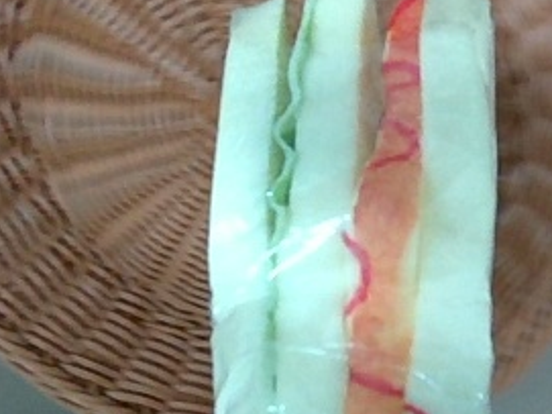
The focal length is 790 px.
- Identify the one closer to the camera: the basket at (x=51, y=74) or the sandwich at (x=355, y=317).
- The sandwich
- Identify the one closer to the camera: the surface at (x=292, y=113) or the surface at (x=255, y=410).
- The surface at (x=255, y=410)
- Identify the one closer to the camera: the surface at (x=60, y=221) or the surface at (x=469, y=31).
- The surface at (x=469, y=31)
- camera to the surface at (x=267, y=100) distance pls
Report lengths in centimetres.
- Approximately 15 centimetres
